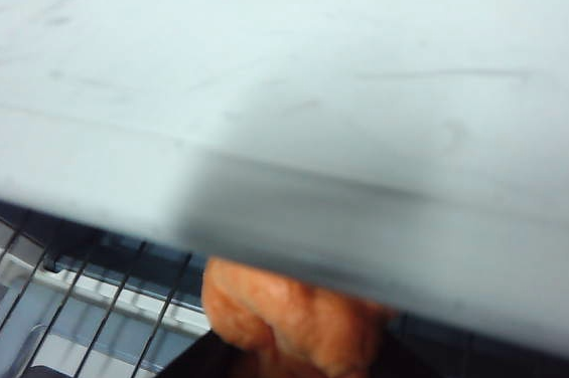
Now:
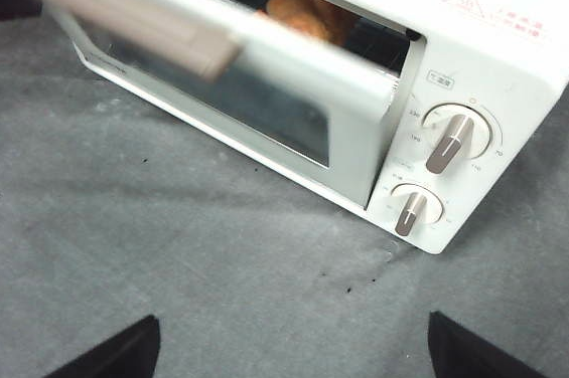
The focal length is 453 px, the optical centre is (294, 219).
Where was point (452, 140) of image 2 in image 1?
out of view
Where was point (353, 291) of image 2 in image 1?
out of view
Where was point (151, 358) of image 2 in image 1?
on the gripper
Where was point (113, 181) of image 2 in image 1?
out of view
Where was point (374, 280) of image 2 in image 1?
out of view
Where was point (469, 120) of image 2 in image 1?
out of view
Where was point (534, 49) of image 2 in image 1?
out of view
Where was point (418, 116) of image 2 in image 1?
out of view
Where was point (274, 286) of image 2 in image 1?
out of view
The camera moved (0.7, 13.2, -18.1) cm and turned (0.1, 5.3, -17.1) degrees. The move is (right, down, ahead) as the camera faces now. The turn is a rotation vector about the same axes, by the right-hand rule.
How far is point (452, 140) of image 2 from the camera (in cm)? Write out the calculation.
In image 1: out of view, so can't triangulate
Depth by eye ~ 22.8 cm
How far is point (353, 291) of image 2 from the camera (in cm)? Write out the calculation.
In image 1: out of view, so can't triangulate
Depth by eye ~ 36.1 cm
